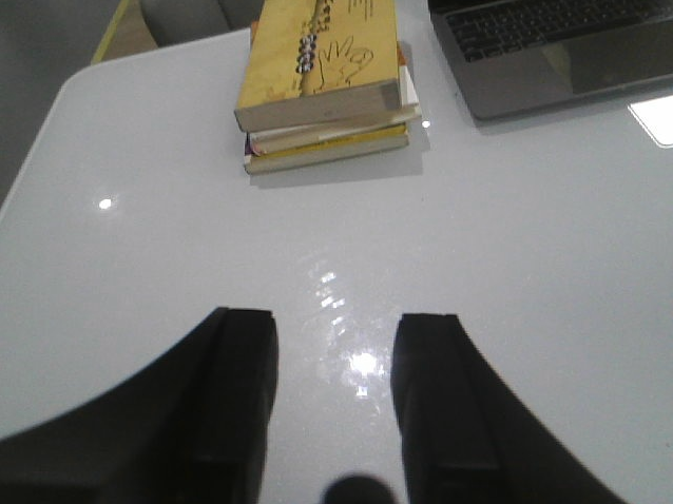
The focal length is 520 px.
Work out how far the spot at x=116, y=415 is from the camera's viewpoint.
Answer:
3 inches
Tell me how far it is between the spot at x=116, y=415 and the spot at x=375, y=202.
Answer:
15 inches
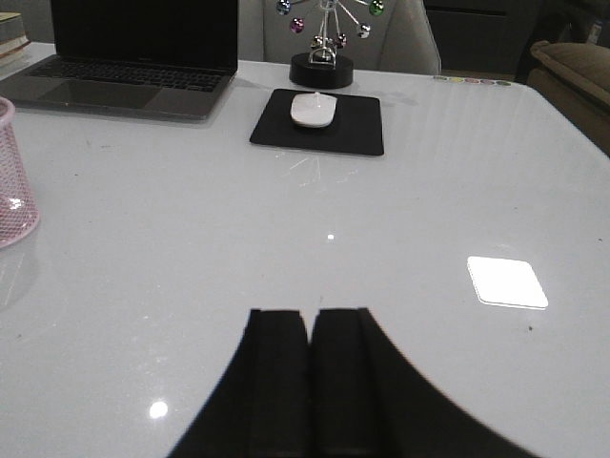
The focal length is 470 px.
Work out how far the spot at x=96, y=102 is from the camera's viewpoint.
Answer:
24 inches
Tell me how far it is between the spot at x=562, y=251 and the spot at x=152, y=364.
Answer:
14 inches
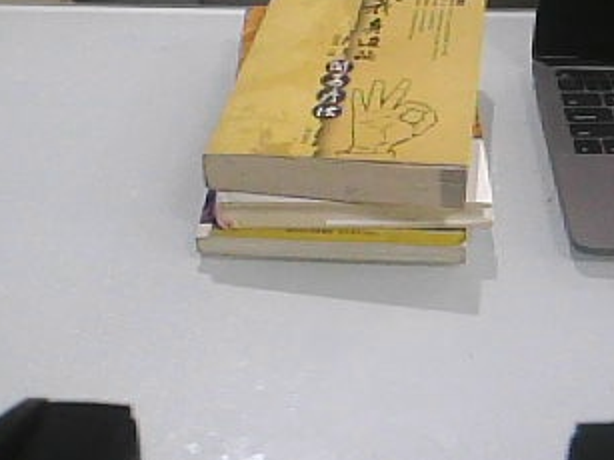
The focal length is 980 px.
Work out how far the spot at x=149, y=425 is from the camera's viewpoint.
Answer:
19 inches
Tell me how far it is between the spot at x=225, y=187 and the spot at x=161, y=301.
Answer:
3 inches
